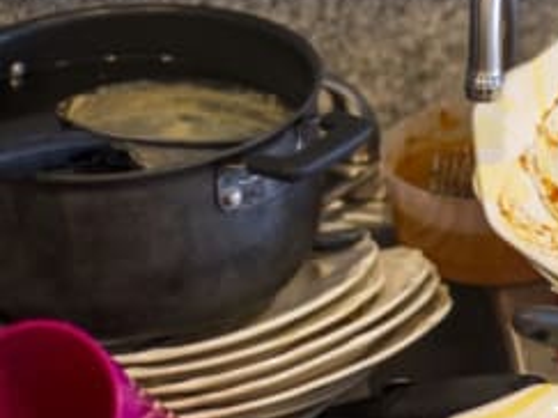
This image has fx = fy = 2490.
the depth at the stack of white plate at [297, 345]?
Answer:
about 152.3 cm
